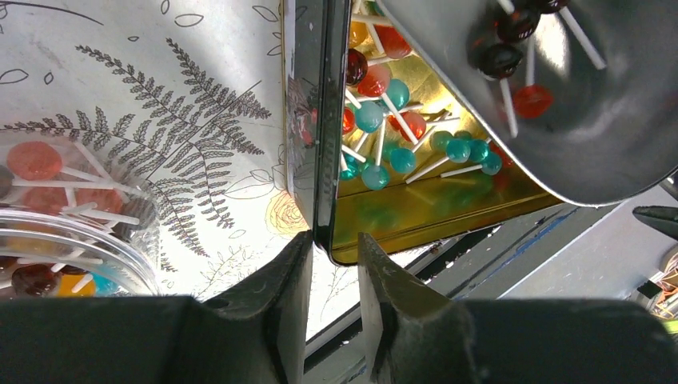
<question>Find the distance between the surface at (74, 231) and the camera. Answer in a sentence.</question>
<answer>I'd estimate 9.8 centimeters.</answer>
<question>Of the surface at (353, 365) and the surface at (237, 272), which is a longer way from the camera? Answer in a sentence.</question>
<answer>The surface at (353, 365) is further.</answer>
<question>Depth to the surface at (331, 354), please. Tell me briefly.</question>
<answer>Looks like 30.5 centimeters.</answer>
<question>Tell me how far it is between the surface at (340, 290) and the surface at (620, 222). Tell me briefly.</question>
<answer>roughly 37.3 centimeters</answer>
